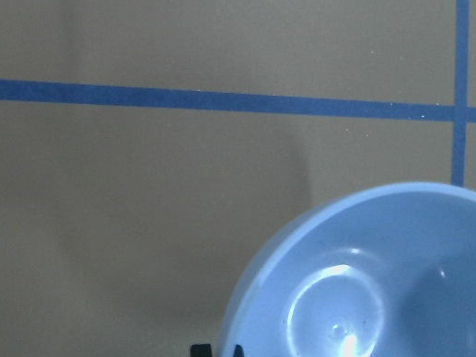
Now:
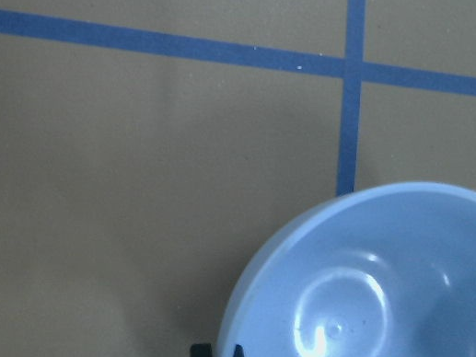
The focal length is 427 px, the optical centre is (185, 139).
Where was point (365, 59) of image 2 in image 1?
[468, 104]
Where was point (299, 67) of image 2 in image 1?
[423, 116]
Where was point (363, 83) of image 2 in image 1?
[467, 124]
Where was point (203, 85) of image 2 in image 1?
[355, 136]
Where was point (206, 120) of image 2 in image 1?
[358, 164]
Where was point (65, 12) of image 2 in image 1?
[256, 89]
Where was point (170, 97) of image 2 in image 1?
[332, 148]
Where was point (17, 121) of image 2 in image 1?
[227, 177]
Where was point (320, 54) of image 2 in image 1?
[437, 104]
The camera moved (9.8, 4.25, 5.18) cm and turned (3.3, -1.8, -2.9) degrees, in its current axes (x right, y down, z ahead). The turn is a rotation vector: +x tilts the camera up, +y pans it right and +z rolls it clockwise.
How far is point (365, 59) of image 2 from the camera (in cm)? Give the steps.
Same point in image 1: (468, 104)
Lens distortion: small
Corrected for the turn = (468, 104) rotated by (-3.3, 1.8, 2.9) degrees = (488, 143)
Disparity in x = 488 - 365 = 123 px
Pixels from centre = 488 - 185 = 303 px
Depth = (focal length · move right - pixels from centre · move ahead) / disparity = (427 · 9.8 - 303 · 5.18) / 123 = (4184.6 - 1569.54) / 123 = 2615.06 / 123 = 21.3 cm
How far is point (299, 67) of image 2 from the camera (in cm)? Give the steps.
Same point in image 1: (423, 116)
Lens distortion: small
Corrected for the turn = (423, 116) rotated by (-3.3, 1.8, 2.9) degrees = (441, 153)
Disparity in x = 441 - 299 = 142 px
Pixels from centre = 441 - 185 = 256 px
Depth = (focal length · move right - pixels from centre · move ahead) / disparity = (427 · 9.8 - 256 · 5.18) / 142 = (4184.6 - 1326.08) / 142 = 2858.52 / 142 = 20.1 cm
